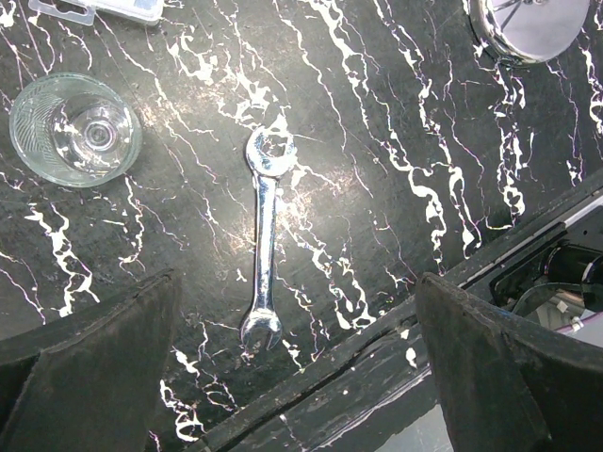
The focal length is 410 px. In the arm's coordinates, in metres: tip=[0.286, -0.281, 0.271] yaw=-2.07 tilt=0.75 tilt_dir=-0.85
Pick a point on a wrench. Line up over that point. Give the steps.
Wrench: pixel (270, 167)
Where the gripper would land: (219, 201)
Offset right in the picture ≈ 0.049 m
Offset up in the picture ≈ 0.032 m
Picture right, in the arm's axes = (cos(yaw), sin(yaw)) = (cos(-2.07), sin(-2.07)) = (-0.479, -0.878)
Picture up, in the arm's axes = (-sin(yaw), cos(yaw)) = (0.878, -0.479)
Move = offset right · picture right + offset up · picture up = 0.049 · (-0.479, -0.878) + 0.032 · (0.878, -0.479) = (0.005, -0.058) m
Goal = tip + move = (0.286, -0.281) + (0.005, -0.058) = (0.291, -0.339) m
Distance to move = √(0.005² + (-0.058)²) = 0.058 m
Lined up before the move (within 0.02 m)? 0.058 ≥ 0.02, so no
